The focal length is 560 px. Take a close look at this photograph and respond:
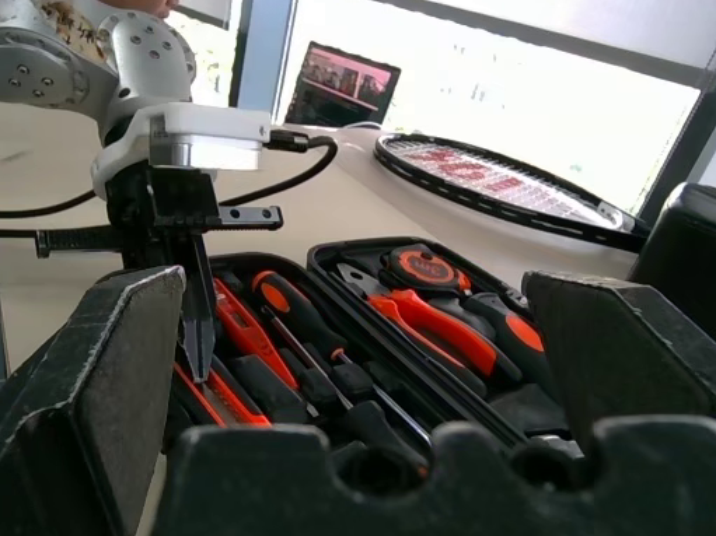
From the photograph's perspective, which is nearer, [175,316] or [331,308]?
[175,316]

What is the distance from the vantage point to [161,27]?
11.51 inches

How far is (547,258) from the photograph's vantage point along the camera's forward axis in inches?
21.75

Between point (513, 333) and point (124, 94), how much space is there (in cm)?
25.7

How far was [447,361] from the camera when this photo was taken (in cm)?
30.3

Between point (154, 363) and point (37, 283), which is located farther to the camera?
point (37, 283)

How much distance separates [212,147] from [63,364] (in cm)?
19.4

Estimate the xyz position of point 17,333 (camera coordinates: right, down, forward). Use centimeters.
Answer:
(-16.7, 3.2, 25.9)

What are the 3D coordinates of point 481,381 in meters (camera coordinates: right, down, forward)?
(0.063, 0.059, 0.292)

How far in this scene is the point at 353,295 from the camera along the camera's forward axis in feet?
1.140

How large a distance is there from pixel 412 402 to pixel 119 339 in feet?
0.738

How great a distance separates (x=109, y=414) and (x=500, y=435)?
221 millimetres

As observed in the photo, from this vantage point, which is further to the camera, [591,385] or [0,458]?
[591,385]

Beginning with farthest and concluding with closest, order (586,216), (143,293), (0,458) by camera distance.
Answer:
(586,216) → (143,293) → (0,458)

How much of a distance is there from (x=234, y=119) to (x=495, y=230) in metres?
0.398

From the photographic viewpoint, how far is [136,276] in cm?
8.5

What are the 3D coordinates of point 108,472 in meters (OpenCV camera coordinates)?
(-0.029, 0.024, 0.062)

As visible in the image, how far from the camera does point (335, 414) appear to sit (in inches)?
10.42

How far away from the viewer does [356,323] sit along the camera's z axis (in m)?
0.321

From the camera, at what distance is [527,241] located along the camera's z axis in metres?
0.580

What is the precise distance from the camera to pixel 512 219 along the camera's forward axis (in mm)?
607

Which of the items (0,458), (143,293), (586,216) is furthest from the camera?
(586,216)

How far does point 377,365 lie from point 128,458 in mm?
229
